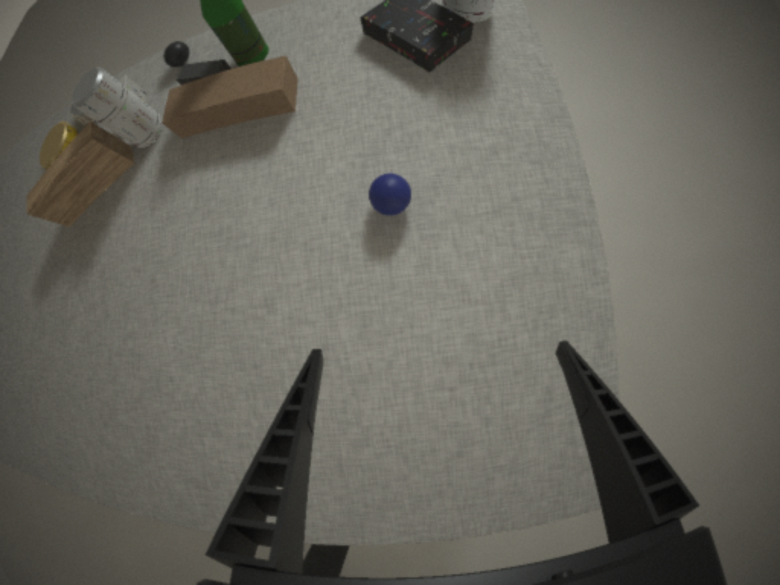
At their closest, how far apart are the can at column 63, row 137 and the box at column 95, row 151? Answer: 8.7 centimetres
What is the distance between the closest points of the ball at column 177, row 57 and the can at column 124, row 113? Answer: 7.4 centimetres
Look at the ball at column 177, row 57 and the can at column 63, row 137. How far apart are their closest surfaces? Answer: 20.9 centimetres
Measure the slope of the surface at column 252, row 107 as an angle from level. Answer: 90°
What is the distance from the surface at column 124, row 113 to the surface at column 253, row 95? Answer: 17.0 centimetres
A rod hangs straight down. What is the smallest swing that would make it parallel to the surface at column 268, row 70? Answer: 90°
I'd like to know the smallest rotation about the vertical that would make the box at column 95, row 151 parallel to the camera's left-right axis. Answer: 28°
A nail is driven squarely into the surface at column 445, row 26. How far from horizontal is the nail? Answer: 90°
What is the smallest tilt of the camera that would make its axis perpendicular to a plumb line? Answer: 84°
